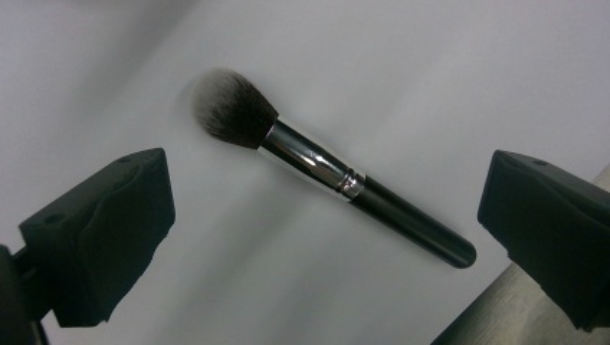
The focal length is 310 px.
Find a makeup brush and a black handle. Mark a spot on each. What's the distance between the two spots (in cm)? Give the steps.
Makeup brush: pixel (236, 115), depth ≈ 12.9 cm
Black handle: pixel (377, 201), depth ≈ 15.2 cm
Difference across the image ≈ 7.4 cm
Depth difference = 15.2 − 12.9 = 2.3 cm
Distance = √(difference across the image² + depth difference²) = √(7.4² + 2.3²) = 7.7 cm
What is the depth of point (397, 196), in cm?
15.8
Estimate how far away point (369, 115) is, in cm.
15.9
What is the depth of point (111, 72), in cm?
14.0
